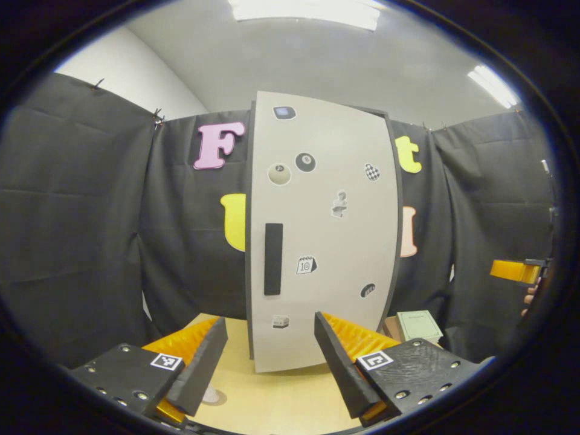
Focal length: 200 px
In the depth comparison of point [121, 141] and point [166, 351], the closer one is point [166, 351].
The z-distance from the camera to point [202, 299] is 88 centimeters.
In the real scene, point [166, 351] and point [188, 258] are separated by 93 centimeters, point to point.
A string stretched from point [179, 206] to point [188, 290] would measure 53 centimeters.
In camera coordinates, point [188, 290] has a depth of 87 centimeters.
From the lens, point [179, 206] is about 89 centimeters away.
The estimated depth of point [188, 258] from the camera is 88 centimeters.
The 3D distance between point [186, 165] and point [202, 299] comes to 84 centimeters.
